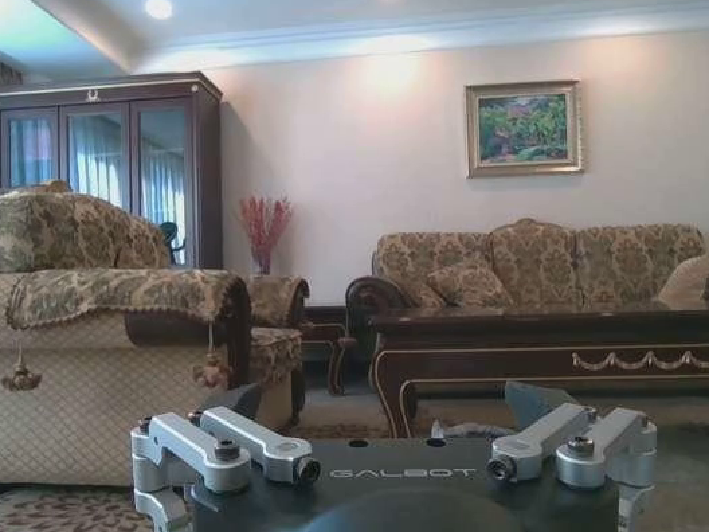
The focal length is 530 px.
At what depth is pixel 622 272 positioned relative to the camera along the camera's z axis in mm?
3051

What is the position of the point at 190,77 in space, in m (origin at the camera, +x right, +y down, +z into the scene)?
(-1.027, -1.177, 3.309)

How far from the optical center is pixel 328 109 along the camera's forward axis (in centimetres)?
364.0

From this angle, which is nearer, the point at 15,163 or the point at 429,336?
the point at 429,336

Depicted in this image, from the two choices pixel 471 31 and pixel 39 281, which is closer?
pixel 39 281

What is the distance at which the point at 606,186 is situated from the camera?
11.180 feet

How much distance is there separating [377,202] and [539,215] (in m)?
1.060

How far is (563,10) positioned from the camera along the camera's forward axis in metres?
3.463

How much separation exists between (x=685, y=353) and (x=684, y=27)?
2890 millimetres

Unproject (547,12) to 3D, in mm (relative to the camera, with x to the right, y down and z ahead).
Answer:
(1271, -1669, 3475)

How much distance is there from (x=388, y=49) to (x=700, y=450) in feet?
9.728

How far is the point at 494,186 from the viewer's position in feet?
11.456

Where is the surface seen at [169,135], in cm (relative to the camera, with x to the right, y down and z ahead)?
(-117.7, -83.3, 337.8)

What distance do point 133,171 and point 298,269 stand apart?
1222 mm

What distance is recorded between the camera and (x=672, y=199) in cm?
335.4

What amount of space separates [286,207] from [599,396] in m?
2.227

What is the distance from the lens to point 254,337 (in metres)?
1.698

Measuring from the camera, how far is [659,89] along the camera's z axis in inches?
133.76

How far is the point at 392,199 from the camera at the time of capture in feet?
11.680

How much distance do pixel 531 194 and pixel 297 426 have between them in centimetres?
219.7

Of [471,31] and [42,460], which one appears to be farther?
[471,31]
